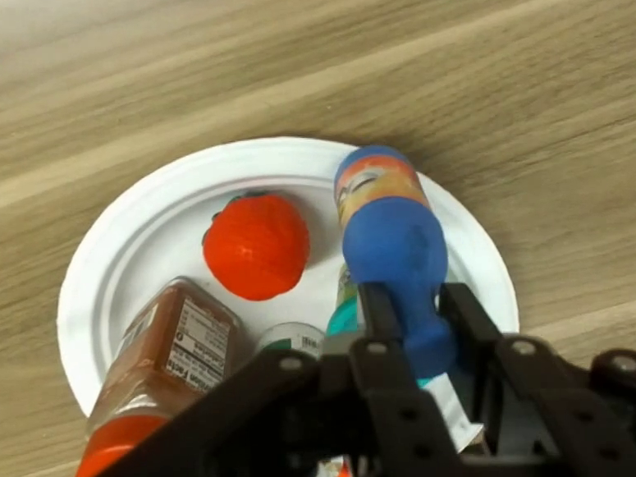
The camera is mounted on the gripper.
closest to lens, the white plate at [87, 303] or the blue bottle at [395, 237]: The blue bottle
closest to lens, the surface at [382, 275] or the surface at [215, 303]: The surface at [382, 275]
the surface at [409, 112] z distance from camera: 260 mm
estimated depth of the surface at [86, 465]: 201 mm
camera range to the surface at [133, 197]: 255 mm
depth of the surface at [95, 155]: 265 mm
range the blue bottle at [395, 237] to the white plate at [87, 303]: 169 mm
